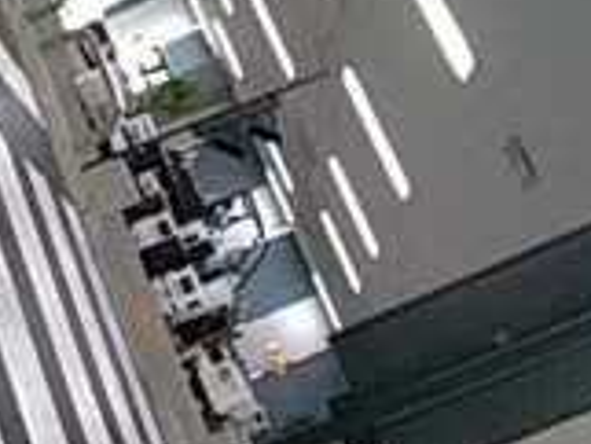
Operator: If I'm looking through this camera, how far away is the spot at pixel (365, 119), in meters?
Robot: 7.004
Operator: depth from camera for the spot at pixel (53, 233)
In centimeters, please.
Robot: 525.5
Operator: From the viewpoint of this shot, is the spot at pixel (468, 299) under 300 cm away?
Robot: yes
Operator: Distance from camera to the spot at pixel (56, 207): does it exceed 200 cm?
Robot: yes
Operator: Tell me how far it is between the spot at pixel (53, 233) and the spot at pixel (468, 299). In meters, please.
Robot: 4.047
